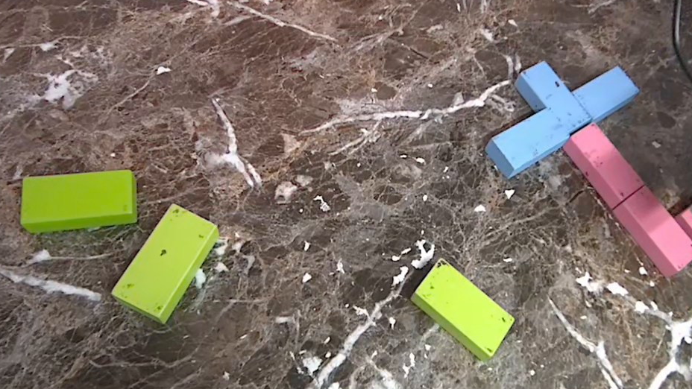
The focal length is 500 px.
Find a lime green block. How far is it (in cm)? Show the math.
Pixel: (447, 297)
Edges: (425, 278), (501, 342)
Apparent size = √((501 − 425)² + (342 − 278)²) = 99 px
Actual size ≈ 6.0 cm
Distance = focal length × actual size ÷ apparent size = 500 × 6.0 ÷ 99 = 30.3 cm
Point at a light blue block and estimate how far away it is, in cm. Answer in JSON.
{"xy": [607, 92], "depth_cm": 41.6}
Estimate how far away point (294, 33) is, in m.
0.390
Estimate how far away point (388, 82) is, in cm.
39.1
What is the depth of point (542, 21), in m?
0.453
